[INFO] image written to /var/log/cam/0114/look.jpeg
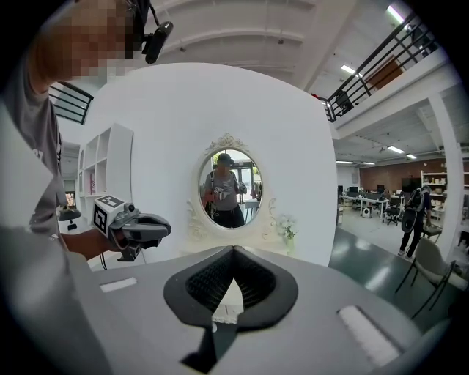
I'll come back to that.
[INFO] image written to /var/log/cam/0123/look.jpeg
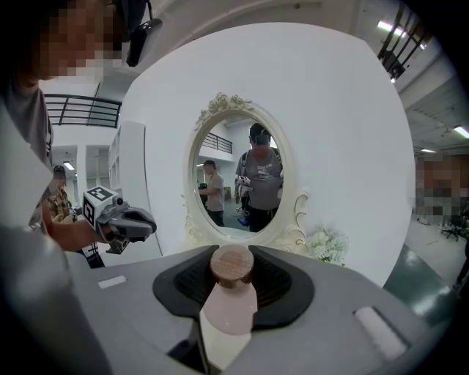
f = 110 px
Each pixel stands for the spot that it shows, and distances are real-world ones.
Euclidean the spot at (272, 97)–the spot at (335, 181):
468 millimetres.
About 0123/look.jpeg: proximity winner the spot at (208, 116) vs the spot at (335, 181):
The spot at (335, 181).
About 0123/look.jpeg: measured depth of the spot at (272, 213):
492 millimetres.
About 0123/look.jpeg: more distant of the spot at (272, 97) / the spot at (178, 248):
The spot at (178, 248).
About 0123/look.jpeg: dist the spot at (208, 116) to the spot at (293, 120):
440 millimetres.
